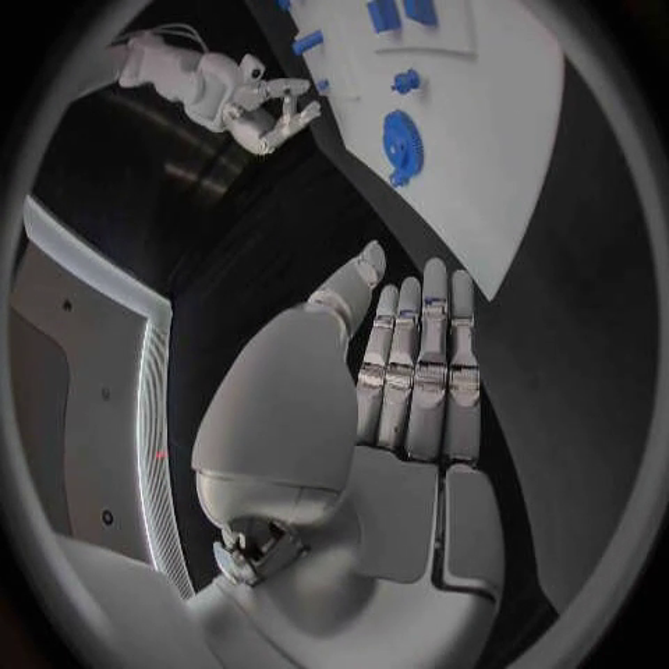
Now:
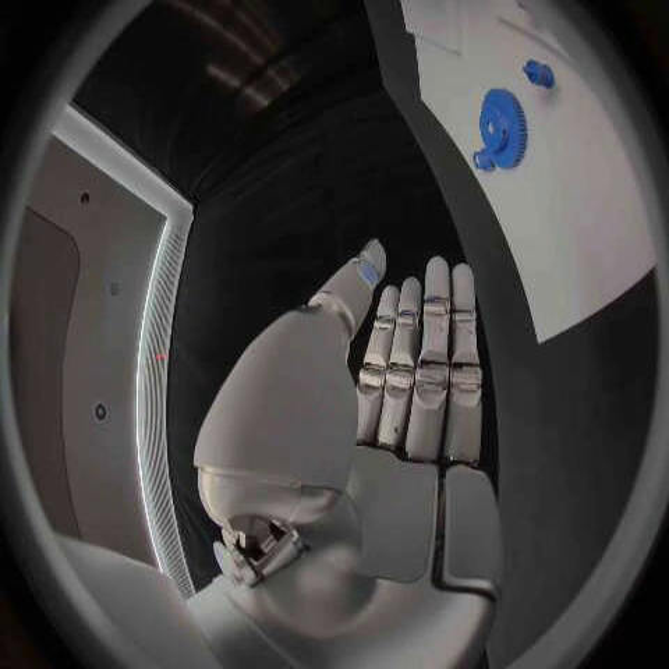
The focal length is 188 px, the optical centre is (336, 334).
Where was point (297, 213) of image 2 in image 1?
[267, 285]
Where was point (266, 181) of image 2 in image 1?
[235, 263]
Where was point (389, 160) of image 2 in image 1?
[339, 210]
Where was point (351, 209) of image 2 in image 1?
[315, 266]
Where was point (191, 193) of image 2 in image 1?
[167, 289]
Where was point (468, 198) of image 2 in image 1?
[402, 215]
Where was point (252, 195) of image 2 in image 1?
[224, 279]
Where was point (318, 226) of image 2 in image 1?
[288, 291]
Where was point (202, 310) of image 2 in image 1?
[194, 399]
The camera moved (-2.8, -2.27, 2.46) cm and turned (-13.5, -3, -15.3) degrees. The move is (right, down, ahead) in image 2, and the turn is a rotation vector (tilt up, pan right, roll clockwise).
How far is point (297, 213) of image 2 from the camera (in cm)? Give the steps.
Match in image 1: (267, 285)
Lens distortion: too large to triangulate
Estimated depth ≈ 82.8 cm
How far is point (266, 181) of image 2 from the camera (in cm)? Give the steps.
Match in image 1: (235, 263)
Lens distortion: too large to triangulate
Estimated depth ≈ 93.4 cm
